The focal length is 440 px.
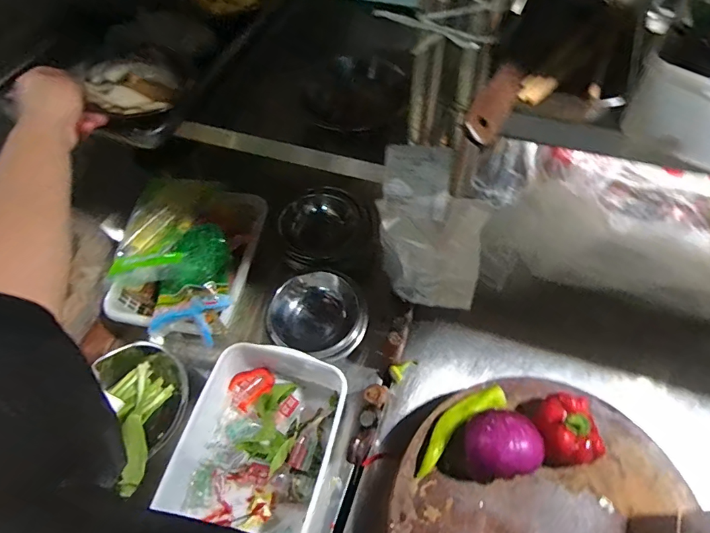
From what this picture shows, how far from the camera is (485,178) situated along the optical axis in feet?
2.94

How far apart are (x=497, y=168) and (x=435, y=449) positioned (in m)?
0.55

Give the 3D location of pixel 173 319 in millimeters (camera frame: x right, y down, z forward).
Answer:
(-298, 87, 720)

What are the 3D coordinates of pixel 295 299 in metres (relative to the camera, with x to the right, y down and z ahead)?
(-0.107, 0.060, 0.790)

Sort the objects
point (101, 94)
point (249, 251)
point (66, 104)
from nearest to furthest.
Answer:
point (66, 104) → point (101, 94) → point (249, 251)

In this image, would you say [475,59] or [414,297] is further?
[414,297]

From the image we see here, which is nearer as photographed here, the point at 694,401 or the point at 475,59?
the point at 475,59

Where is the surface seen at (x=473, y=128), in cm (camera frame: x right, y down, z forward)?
(8.8, -10.2, 32.6)

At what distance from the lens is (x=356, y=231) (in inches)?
33.71

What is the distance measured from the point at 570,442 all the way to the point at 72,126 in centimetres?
74.3

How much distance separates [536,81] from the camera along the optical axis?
38.4 cm

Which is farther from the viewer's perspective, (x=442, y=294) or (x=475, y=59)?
(x=442, y=294)

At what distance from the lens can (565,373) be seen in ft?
2.49

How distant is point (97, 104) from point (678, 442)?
3.379ft

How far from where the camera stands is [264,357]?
744mm

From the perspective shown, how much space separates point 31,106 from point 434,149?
0.45m

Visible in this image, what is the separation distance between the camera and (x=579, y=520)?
0.58 meters

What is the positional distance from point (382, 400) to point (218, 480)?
294mm

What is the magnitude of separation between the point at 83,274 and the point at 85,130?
1.353 ft

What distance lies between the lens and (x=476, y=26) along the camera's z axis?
0.39m

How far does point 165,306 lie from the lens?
757 mm

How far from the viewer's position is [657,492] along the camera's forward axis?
1.956ft

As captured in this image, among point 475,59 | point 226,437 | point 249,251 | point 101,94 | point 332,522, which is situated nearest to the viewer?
point 475,59
